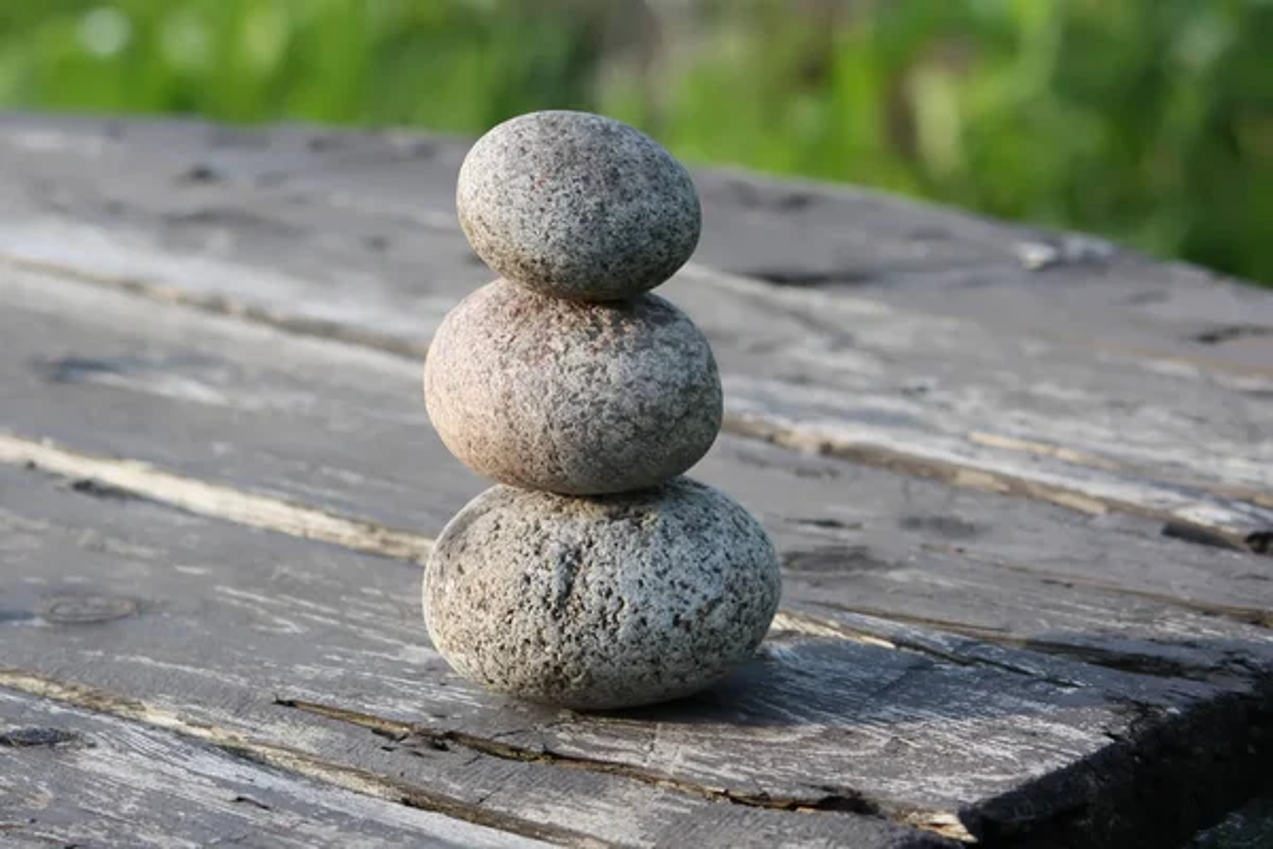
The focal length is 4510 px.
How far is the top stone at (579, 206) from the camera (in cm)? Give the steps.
Endpoints: (455, 209), (702, 209)
Actual size ≈ 5.3 cm
Size in pixels = 702 - 455 = 247 px
Distance = focal length · actual size / size in pixels = 4510 · 5.3 / 247 = 96.8 cm
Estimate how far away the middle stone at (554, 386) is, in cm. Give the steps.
Endpoints: (423, 386), (720, 386)
Actual size ≈ 6.5 cm
Size in pixels = 720 - 423 = 297 px
Distance = focal length · actual size / size in pixels = 4510 · 6.5 / 297 = 98.7 cm
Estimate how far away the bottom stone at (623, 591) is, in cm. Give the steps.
Endpoints: (421, 603), (782, 587)
Actual size ≈ 7.9 cm
Size in pixels = √((782 - 421)² + (603 - 587)²) = 361 px
Distance = focal length · actual size / size in pixels = 4510 · 7.9 / 361 = 98.7 cm
